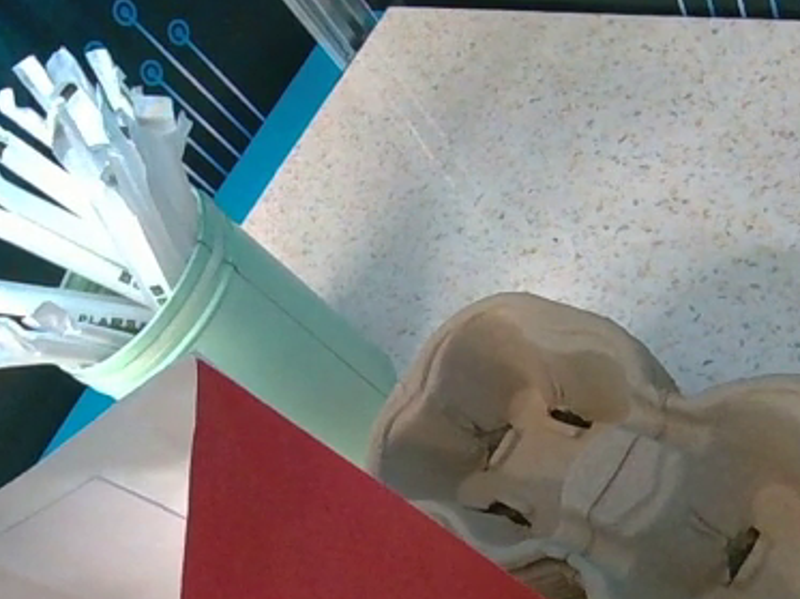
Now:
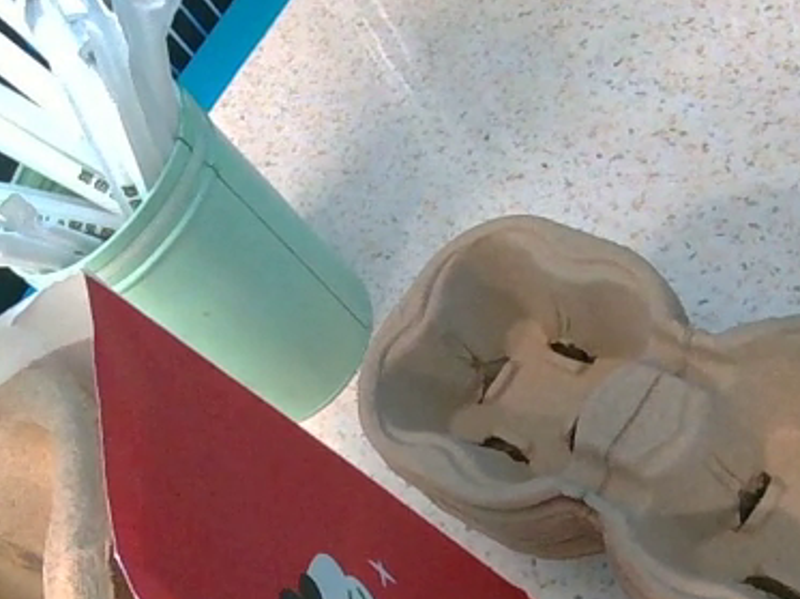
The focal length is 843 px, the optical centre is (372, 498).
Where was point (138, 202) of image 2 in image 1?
[164, 300]
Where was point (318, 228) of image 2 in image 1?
[348, 310]
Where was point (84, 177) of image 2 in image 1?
[124, 278]
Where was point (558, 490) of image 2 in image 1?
[543, 552]
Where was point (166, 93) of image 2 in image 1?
[185, 203]
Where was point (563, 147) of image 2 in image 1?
[572, 221]
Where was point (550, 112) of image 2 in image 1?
[560, 189]
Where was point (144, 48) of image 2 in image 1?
[162, 167]
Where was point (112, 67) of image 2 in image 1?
[133, 186]
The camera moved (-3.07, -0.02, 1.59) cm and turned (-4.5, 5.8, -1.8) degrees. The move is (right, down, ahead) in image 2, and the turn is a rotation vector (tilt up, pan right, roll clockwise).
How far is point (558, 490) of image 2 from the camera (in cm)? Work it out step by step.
In image 1: (543, 552)
Lens distortion: small
Corrected for the turn = (543, 552) rotated by (4.5, -5.8, 1.8) degrees = (455, 489)
Disparity in x = 455 - 558 = -103 px
Pixels from centre = 455 - 372 = 83 px
Depth = (focal length * move right - pixels from centre * move ahead) / disparity = (843 * (-3.07) - 83 * 1.59) / (-103) = (-2588.01 - 131.97) / (-103) = -2719.98 / (-103) = 26.4 cm
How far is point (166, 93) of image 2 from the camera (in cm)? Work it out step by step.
In image 1: (185, 203)
Lens distortion: small
Corrected for the turn = (185, 203) rotated by (4.5, -5.8, 1.8) degrees = (97, 109)
Disparity in x = 97 - 166 = -69 px
Pixels from centre = 97 - 372 = -275 px
Depth = (focal length * move right - pixels from centre * move ahead) / disparity = (843 * (-3.07) - (-275) * 1.59) / (-69) = (-2588.01 - (-437.25)) / (-69) = -2150.76 / (-69) = 31.2 cm
